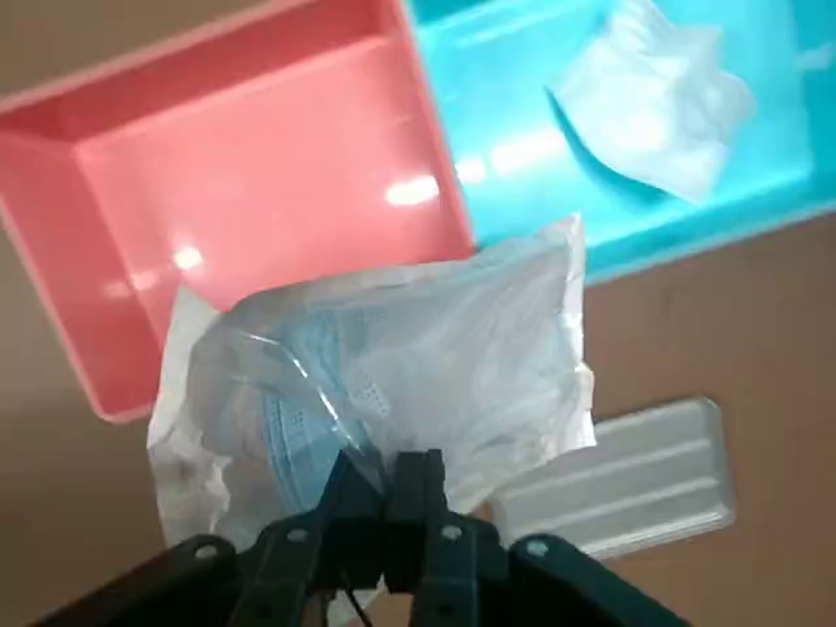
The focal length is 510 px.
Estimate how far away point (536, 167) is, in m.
0.452
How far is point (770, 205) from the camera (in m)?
0.426
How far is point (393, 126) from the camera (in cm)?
44.5
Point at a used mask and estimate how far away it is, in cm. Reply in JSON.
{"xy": [653, 98], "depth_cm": 42.2}
